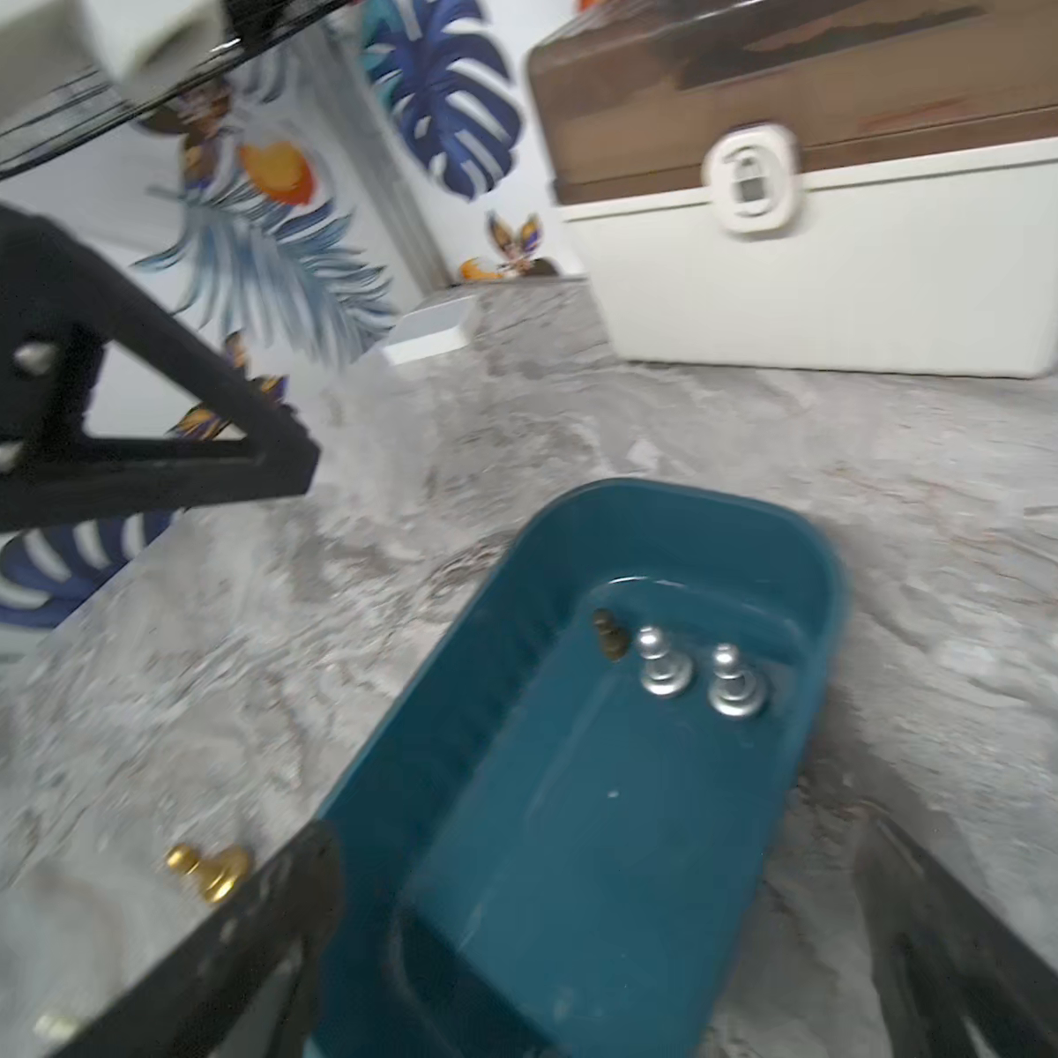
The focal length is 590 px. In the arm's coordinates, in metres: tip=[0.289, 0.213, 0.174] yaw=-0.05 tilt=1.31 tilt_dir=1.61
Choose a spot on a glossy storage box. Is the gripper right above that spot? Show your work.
Glossy storage box: pixel (555, 813)
Spot straight below the gripper: (753, 1044)
Error right in the picture ~ -0.077 m
Error up in the picture ~ 0.079 m
Picture right, in the arm's axes = (cos(yaw), sin(yaw)) = (cos(-0.05), sin(-0.05)) = (0.999, -0.050)
Picture up, in the arm's axes = (-sin(yaw), cos(yaw)) = (0.050, 0.999)
Move = error right * picture right + error up * picture up = -0.077 * (0.999, -0.050) + 0.079 * (0.050, 0.999) = (-0.073, 0.083) m
Goal = tip + move = (0.289, 0.213) + (-0.073, 0.083) = (0.216, 0.296) m
Length of the move = sqrt((-0.073)**2 + 0.083**2) = 0.111 m
Lined up (within 0.02 m)? 0.111 >= 0.02, so no
